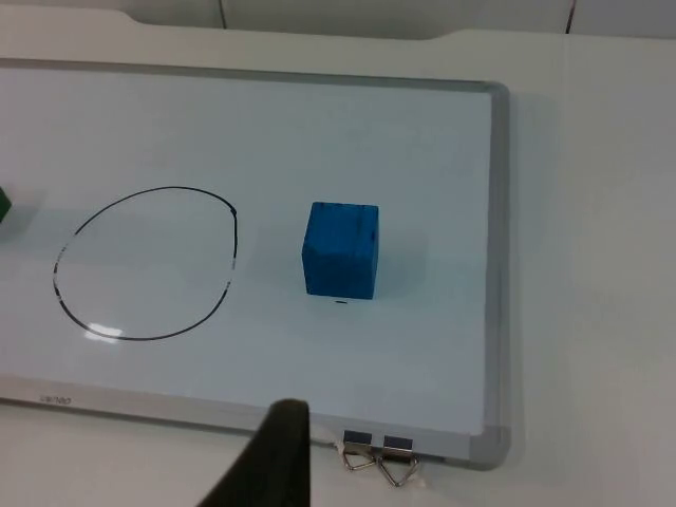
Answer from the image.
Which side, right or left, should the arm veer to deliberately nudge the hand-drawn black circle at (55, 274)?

left

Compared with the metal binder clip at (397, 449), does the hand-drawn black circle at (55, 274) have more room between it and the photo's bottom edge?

yes

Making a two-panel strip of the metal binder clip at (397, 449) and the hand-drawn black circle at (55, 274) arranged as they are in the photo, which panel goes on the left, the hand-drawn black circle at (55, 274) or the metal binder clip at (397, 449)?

the hand-drawn black circle

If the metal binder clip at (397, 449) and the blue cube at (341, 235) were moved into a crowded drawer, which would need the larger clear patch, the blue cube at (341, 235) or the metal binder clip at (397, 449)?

the blue cube

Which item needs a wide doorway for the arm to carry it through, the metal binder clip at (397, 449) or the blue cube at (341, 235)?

the blue cube

